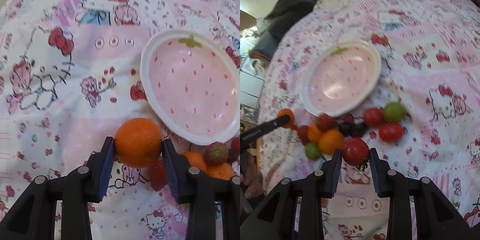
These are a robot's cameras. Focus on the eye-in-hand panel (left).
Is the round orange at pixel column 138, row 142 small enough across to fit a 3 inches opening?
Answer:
yes
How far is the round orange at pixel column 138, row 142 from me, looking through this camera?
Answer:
Looks like 0.10 metres.
